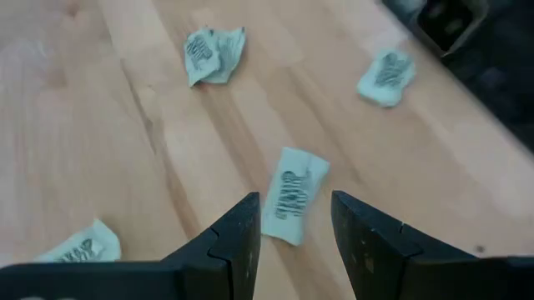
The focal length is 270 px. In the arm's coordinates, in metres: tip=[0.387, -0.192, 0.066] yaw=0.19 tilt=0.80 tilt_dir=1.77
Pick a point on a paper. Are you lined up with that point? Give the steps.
Paper: at (303, 167)
Where the gripper would land, going straight down: (287, 229)
Gap right in the image ≈ 0.012 m
Gap up in the image ≈ 0.041 m
Image right, in the arm's axes = (cos(yaw), sin(yaw)) = (cos(0.19), sin(0.19)) = (0.982, 0.189)
Image up, in the arm's axes = (-sin(yaw), cos(yaw)) = (-0.189, 0.982)
Move = gap right * image right + gap up * image up = 0.012 * (0.982, 0.189) + 0.041 * (-0.189, 0.982) = (0.004, 0.043) m
New position = tip + move = (0.387, -0.192) + (0.004, 0.043) = (0.391, -0.149) m
Length of the move = sqrt(0.004^2 + 0.043^2) = 0.043 m
Lined up (within 0.02 m)? 0.043 >= 0.02, so no
